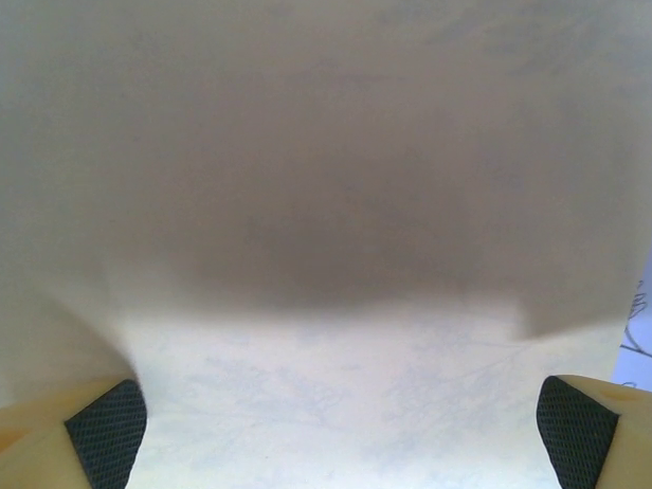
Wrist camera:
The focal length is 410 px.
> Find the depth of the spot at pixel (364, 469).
around 11.3 cm
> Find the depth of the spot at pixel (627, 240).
around 9.9 cm
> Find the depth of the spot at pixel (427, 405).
around 10.8 cm
